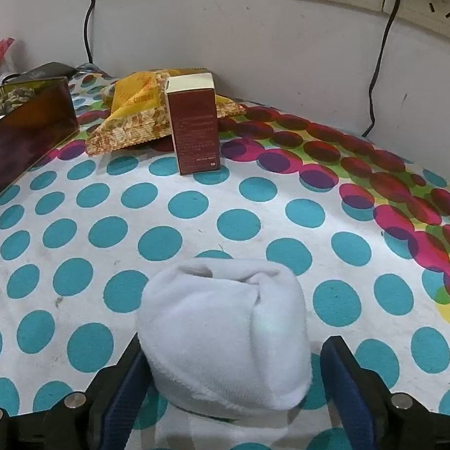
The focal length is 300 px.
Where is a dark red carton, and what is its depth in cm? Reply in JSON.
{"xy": [194, 125], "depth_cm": 16.9}
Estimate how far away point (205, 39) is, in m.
0.251
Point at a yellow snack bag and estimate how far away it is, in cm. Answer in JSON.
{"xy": [137, 110], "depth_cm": 18.8}
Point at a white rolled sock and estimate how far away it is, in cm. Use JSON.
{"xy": [226, 327], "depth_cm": 8.7}
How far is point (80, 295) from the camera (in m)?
0.138
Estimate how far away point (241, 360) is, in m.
0.083
